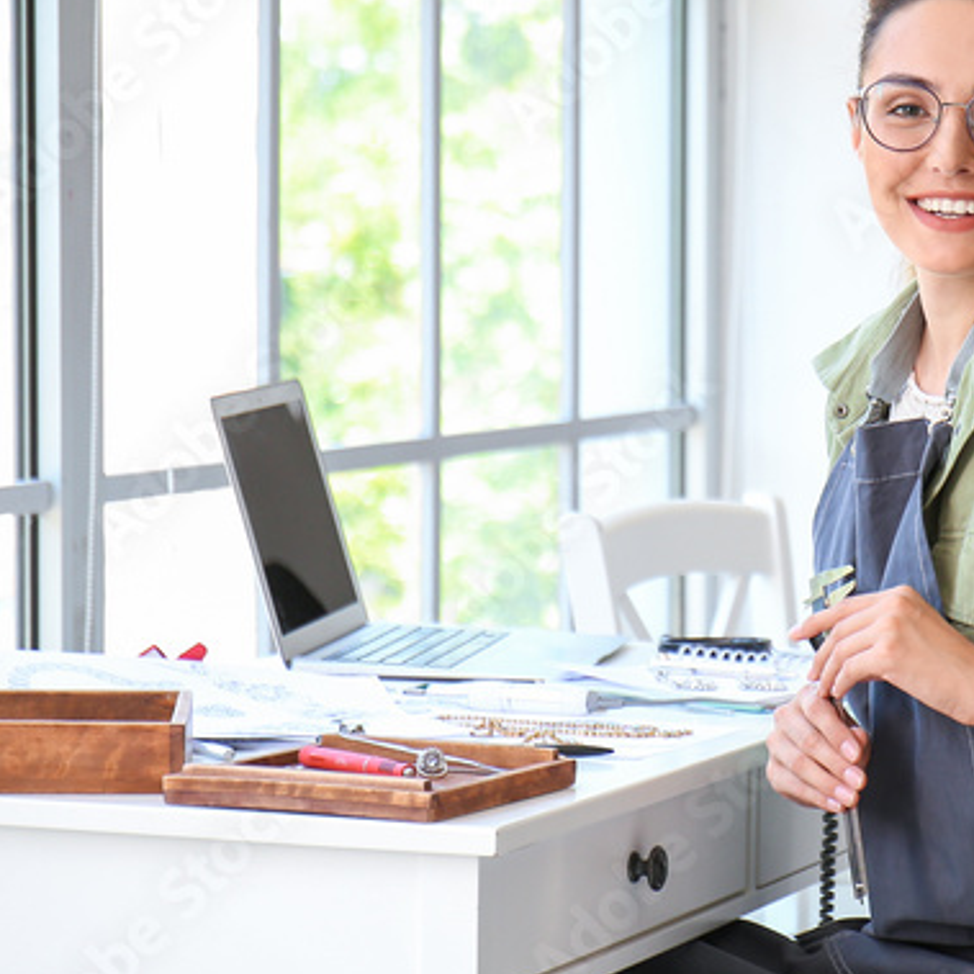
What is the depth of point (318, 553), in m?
2.26
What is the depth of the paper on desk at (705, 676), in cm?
209.4
